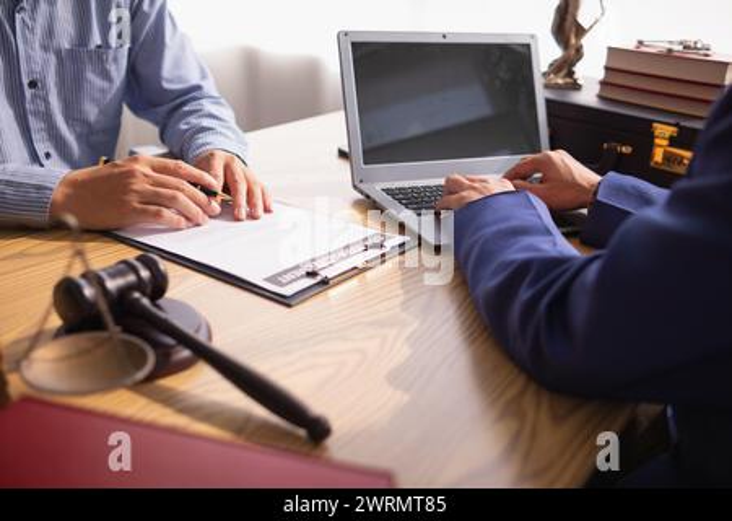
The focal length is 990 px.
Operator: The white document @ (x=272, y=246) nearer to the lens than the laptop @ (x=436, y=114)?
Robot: yes
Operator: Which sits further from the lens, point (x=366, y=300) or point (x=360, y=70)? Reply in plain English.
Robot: Point (x=360, y=70) is farther.
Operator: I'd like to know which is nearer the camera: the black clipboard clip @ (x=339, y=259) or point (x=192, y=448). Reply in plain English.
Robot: The nearer one is point (x=192, y=448).
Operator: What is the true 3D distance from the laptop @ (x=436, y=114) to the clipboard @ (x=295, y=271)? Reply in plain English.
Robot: About 40.2cm, straight-line.
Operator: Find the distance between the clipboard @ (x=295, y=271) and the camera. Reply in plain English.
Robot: 109.1cm from the camera.
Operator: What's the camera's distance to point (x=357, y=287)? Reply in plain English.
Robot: 108.5cm or so.
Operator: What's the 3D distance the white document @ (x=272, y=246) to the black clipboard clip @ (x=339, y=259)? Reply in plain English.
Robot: Straight line: 8.1cm.
